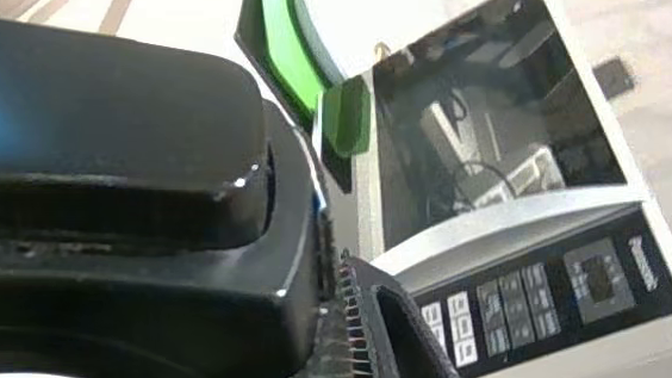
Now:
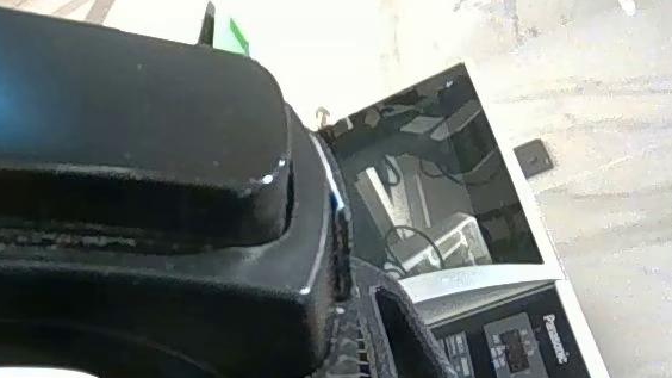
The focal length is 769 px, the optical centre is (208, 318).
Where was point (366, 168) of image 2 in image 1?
[430, 103]
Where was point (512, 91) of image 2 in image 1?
[588, 7]
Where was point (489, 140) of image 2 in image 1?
[563, 62]
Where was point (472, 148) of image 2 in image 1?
[545, 73]
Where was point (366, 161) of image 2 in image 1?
[429, 95]
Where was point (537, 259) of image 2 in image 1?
[621, 180]
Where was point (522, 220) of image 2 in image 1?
[603, 144]
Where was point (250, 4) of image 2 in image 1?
out of view
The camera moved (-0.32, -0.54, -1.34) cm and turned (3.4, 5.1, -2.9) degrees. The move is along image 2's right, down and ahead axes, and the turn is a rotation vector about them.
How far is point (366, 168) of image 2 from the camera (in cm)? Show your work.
Same point in image 1: (430, 103)
Lens distortion: small
With the camera's turn undone = (430, 103) rotated by (-3.4, -5.1, 2.9) degrees = (364, 165)
Shift in y = 165 - 168 = -3 px, too small to triangulate
Depth by eye ~ 78.1 cm
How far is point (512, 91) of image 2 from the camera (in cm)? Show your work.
Same point in image 1: (588, 7)
Lens distortion: small
With the camera's turn undone = (588, 7) rotated by (-3.4, -5.1, 2.9) degrees = (512, 86)
Shift in y = 86 - 91 = -5 px, too small to triangulate
Depth by eye ~ 142.8 cm
